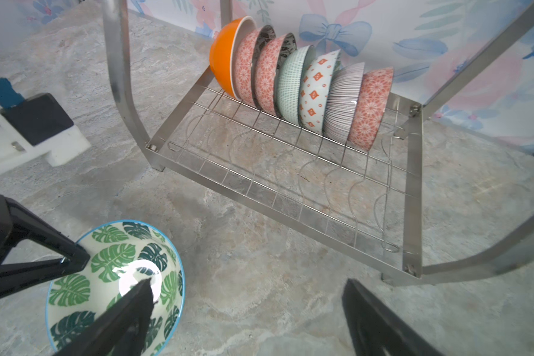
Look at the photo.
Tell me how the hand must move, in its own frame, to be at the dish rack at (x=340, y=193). 0.157 m right, then 0.092 m down, then 0.228 m forward
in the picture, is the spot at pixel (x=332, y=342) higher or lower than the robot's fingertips lower
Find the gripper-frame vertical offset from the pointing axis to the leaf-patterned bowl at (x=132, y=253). 0.091 m down
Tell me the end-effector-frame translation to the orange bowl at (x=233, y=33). 0.018 m left, then 0.125 m up, then 0.280 m forward
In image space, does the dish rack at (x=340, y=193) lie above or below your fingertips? above
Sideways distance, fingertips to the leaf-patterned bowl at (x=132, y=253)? 0.128 m left
